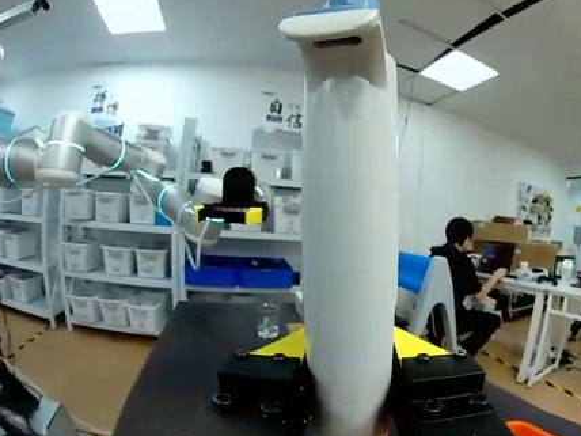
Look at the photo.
[request] Would you say the spot at (485, 167) or the spot at (181, 351) is farther from the camera?
[reply] The spot at (485, 167)
[request] Would you say the spot at (246, 319) or the spot at (524, 116) is farther from the camera?
[reply] The spot at (524, 116)
[request] Would you say the spot at (545, 102) or the spot at (170, 417) is farther from the camera?
[reply] The spot at (545, 102)
